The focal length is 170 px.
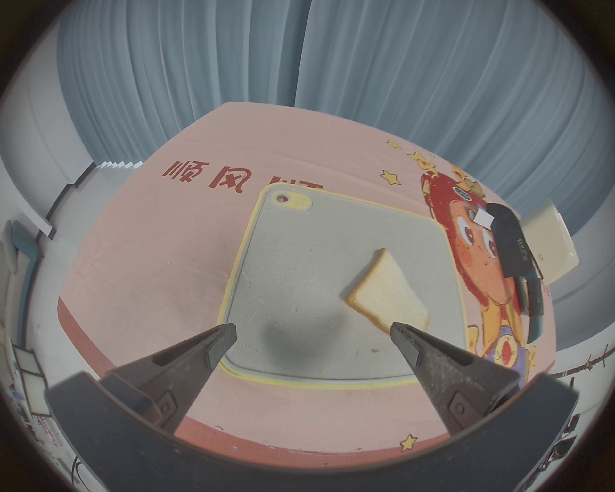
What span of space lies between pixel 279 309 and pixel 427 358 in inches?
4.16

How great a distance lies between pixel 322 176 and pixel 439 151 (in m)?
0.998

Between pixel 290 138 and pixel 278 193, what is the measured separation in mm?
149

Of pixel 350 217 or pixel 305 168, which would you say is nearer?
pixel 350 217

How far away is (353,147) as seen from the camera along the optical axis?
0.913ft

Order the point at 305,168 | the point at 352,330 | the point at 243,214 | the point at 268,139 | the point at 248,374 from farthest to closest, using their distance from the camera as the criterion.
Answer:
the point at 268,139
the point at 305,168
the point at 243,214
the point at 352,330
the point at 248,374

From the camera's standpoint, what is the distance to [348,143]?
285 mm

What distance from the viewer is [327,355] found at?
0.116 metres

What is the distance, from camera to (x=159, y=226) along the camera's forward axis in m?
0.150

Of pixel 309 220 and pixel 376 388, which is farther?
pixel 309 220

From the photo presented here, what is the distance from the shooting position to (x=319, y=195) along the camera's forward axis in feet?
0.641

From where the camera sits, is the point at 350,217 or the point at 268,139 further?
the point at 268,139

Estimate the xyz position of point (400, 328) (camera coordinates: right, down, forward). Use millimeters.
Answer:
(53, 47, 81)

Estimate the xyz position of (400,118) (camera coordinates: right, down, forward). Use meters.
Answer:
(0.482, -0.656, 0.657)

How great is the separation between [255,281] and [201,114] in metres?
1.274

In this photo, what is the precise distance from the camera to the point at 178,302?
11.9cm

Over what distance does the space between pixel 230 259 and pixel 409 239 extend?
200mm

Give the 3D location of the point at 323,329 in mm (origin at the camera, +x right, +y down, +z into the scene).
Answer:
(13, 67, 125)

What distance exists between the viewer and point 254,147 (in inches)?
9.36

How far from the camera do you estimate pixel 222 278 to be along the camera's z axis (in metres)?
0.135

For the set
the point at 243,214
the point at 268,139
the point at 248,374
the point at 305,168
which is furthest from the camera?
the point at 268,139

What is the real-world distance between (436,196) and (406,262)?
0.610 feet

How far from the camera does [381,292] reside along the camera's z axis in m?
0.135
